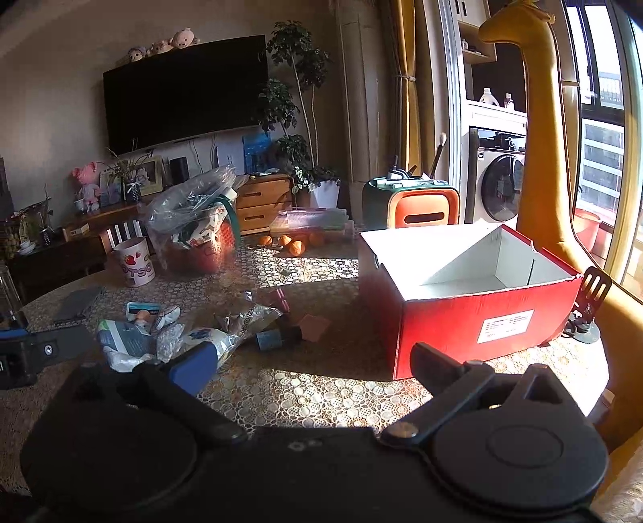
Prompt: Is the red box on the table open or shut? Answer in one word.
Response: Open

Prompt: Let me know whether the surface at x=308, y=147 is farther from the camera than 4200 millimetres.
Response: no

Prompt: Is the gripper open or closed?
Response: It is open.

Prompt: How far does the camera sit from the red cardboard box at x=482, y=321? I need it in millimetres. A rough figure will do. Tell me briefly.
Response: 283 millimetres, roughly.

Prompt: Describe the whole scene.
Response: A cluttered table with a shiny patterned cover holds a red box, a cup, some small orange fruit, plastic bags and various small items. Behind it are a wall-mounted TV with plush toys on top, a tall potted plant and a wooden drawer unit. On the right are a large giraffe figure, a washing machine and bright windows.

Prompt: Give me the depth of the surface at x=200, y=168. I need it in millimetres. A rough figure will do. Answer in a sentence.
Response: It's about 1940 millimetres away.

